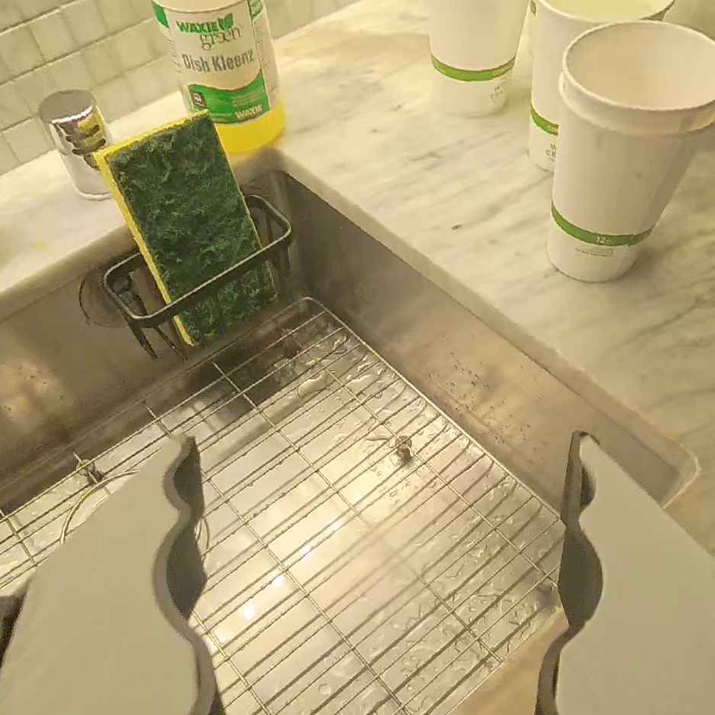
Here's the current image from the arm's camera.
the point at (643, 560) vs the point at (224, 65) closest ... the point at (643, 560)
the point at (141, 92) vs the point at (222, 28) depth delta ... 0.115 m
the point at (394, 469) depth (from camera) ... 0.553 m
